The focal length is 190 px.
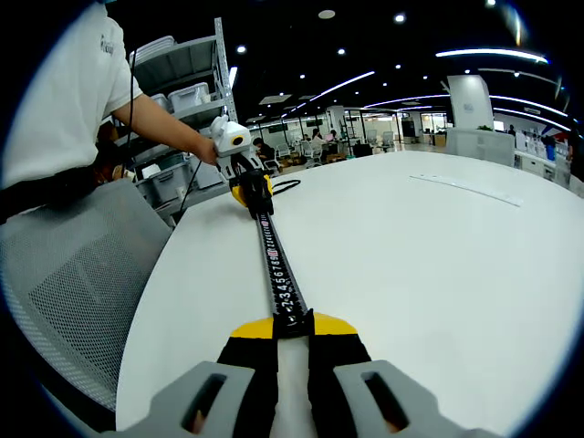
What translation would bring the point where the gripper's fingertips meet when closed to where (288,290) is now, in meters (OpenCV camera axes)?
(-0.009, -0.012, 0.019)

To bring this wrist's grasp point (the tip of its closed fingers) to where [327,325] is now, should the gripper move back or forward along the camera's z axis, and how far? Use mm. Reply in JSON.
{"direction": "back", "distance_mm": 34}

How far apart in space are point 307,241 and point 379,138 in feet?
20.414

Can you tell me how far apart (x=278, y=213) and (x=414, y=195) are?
254mm

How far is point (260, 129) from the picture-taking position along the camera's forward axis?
207.00 inches

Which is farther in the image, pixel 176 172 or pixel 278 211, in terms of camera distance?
pixel 176 172

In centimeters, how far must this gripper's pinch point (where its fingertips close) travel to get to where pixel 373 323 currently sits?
5.2

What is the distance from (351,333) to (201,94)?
1476 mm

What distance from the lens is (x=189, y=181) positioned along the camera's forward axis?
124.6cm

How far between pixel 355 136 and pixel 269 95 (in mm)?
2845

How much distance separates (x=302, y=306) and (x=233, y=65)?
3.798m

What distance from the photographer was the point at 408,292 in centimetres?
12.6

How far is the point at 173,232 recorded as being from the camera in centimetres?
39.4

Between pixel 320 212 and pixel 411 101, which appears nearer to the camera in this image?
pixel 320 212

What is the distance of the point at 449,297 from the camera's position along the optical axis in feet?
0.346

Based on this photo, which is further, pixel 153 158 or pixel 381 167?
pixel 153 158

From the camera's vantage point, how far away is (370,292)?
139 mm

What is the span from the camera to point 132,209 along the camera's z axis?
0.967ft

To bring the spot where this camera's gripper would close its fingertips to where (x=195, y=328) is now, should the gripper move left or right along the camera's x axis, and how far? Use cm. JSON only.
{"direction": "left", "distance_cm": 8.8}

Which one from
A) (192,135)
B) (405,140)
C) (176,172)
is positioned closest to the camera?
(192,135)

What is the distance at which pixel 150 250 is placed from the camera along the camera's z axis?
301 mm

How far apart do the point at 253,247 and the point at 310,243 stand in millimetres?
76

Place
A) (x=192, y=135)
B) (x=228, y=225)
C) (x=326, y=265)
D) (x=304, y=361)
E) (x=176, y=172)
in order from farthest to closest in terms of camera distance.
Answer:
(x=176, y=172) → (x=192, y=135) → (x=228, y=225) → (x=326, y=265) → (x=304, y=361)

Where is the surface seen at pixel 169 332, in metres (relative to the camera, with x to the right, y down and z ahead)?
(-0.113, 0.096, 0.127)

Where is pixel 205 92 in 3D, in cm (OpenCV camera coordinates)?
(-62.0, -93.1, 100.5)

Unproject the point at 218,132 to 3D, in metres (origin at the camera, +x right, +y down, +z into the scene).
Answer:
(-0.163, -0.200, 0.357)

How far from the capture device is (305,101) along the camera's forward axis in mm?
5103
